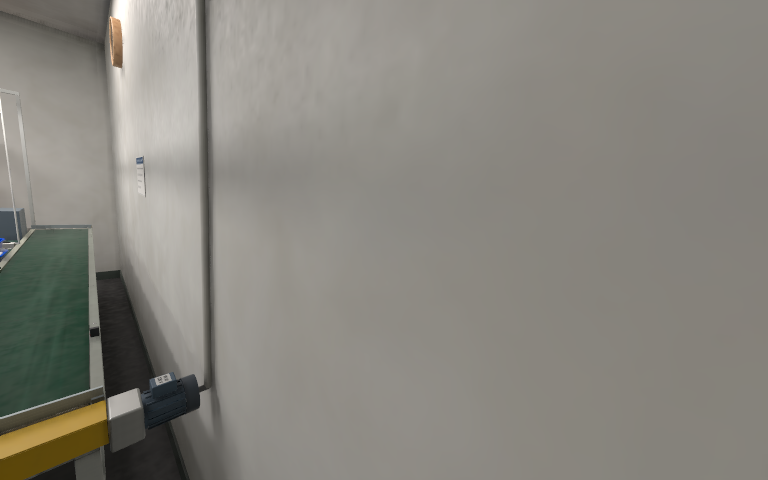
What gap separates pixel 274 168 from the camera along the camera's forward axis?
1.473 feet

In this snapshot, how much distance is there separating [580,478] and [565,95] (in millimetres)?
252

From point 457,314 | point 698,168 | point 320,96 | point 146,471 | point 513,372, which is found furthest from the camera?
point 146,471

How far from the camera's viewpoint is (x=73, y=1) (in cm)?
228.3

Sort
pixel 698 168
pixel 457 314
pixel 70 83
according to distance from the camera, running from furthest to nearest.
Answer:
pixel 70 83, pixel 457 314, pixel 698 168

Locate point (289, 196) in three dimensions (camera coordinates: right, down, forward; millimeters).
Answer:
(-147, -68, 421)

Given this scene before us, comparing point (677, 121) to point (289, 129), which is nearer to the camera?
point (677, 121)

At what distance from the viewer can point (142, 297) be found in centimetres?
192.7

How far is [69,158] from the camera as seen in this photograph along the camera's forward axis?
9.763 feet

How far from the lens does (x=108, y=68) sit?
9.252 feet

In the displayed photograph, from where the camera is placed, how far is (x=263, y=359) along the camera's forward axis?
528mm

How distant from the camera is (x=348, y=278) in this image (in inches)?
13.16

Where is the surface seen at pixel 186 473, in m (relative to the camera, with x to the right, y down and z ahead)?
(-0.833, 0.985, 1.142)

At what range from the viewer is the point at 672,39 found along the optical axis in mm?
141

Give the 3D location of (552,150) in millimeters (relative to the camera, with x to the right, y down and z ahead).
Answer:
(112, -59, 180)

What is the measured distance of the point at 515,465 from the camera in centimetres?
20.9

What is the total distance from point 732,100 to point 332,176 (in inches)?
12.44

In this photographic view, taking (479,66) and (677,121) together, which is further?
(479,66)

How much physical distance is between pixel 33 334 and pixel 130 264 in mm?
1905

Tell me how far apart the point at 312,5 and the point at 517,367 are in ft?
1.534

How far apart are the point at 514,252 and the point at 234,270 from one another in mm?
598

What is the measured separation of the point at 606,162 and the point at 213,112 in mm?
764
